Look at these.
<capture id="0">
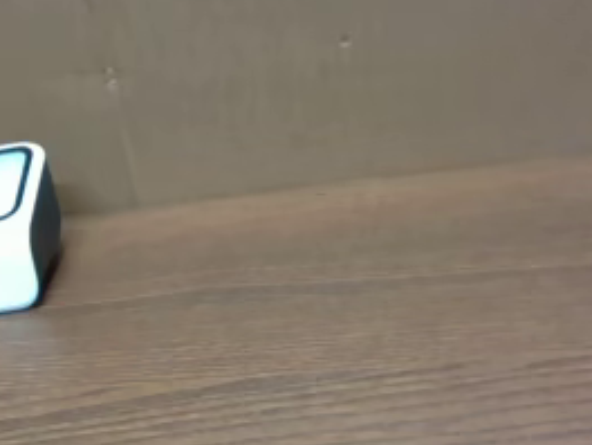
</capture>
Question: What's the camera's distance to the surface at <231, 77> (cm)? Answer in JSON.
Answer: {"result_cm": 60.0}

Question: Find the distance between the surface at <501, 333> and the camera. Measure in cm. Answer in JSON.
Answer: {"result_cm": 42.3}

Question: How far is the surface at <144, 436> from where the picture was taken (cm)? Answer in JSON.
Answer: {"result_cm": 37.3}

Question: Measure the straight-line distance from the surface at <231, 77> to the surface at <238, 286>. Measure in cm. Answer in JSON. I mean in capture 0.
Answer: {"result_cm": 19.1}

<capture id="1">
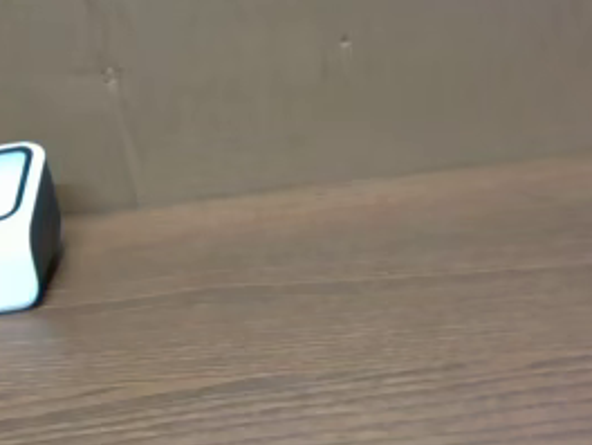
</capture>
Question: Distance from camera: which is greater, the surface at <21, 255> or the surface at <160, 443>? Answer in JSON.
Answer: {"result": "surface at <21, 255>"}

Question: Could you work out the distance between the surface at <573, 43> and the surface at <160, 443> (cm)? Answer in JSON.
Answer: {"result_cm": 43.1}

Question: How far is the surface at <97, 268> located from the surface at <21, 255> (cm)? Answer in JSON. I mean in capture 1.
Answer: {"result_cm": 7.3}

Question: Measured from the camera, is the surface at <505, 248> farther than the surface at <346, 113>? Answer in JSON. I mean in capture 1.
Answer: {"result": false}

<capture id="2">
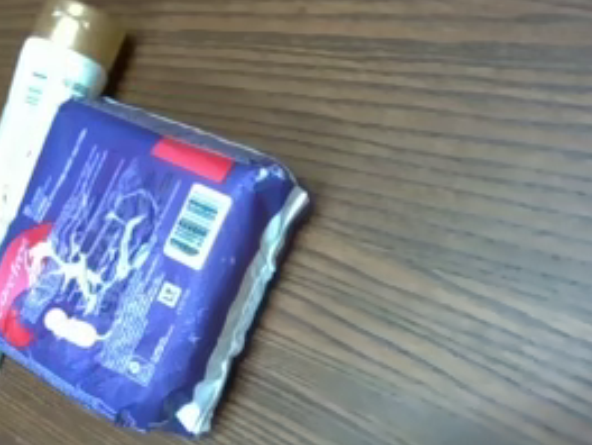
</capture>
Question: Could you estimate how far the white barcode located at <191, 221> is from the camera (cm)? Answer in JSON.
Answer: {"result_cm": 30.3}

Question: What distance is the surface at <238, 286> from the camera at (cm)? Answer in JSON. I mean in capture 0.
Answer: {"result_cm": 50.2}

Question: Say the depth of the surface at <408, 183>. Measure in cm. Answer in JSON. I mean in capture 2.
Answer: {"result_cm": 33.8}

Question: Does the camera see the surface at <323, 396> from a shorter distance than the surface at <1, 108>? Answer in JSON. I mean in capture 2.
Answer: {"result": true}

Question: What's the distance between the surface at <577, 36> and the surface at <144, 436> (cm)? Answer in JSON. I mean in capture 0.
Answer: {"result_cm": 43.6}

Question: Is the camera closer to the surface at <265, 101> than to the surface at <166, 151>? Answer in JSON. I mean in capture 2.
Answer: {"result": false}

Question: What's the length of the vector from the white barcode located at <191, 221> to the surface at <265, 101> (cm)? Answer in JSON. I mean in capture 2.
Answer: {"result_cm": 9.3}

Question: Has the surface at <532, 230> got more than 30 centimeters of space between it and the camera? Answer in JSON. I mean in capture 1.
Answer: {"result": true}

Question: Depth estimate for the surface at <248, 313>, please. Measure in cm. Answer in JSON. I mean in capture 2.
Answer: {"result_cm": 32.8}

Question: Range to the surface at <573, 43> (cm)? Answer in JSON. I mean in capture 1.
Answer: {"result_cm": 59.1}

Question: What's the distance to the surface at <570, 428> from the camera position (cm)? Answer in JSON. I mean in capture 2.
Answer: {"result_cm": 30.0}

